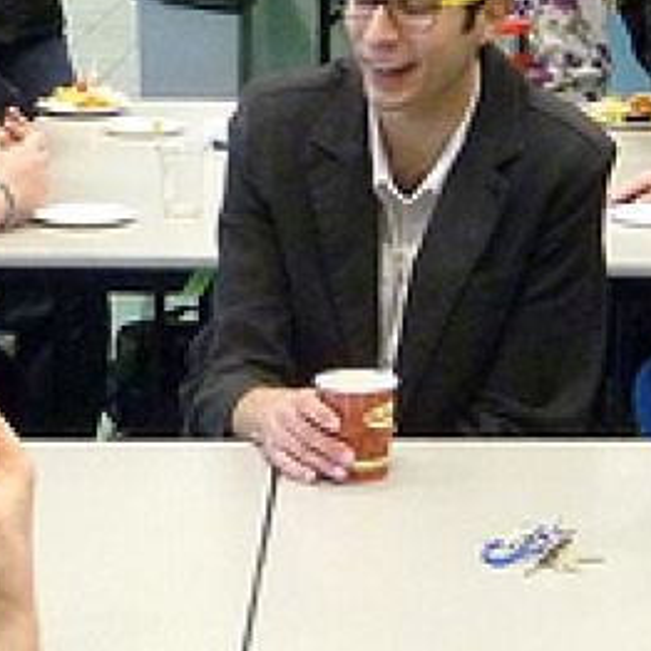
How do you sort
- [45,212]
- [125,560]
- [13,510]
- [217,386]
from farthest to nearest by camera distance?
1. [45,212]
2. [217,386]
3. [125,560]
4. [13,510]

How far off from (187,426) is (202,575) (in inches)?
30.5

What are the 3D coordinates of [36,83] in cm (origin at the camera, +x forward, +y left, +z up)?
(588, 71, 60)

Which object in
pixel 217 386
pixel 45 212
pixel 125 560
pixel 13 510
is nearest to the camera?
pixel 13 510

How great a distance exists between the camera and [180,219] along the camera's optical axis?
401 cm

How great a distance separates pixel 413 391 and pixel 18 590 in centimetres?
145

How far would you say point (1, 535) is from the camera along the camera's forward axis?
177 cm

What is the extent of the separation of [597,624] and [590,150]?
109 cm

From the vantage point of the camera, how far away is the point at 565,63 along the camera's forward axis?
5306 millimetres

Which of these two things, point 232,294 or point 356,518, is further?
point 232,294

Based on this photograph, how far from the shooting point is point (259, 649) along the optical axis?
2.19 metres

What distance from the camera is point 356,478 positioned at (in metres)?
2.67

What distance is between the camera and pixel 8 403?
168 inches

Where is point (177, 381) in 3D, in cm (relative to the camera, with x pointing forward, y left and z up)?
(461, 29, -11)

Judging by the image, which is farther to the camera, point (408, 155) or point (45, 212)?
point (45, 212)

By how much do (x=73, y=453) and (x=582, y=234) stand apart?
80cm

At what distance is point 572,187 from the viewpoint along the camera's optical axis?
10.5 feet

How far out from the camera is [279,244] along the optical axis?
321cm

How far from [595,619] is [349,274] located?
3.32 ft

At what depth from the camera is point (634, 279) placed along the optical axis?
3803mm

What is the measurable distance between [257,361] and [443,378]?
0.26m

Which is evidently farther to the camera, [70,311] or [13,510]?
[70,311]

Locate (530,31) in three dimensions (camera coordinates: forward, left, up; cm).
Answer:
(530, -46, 66)
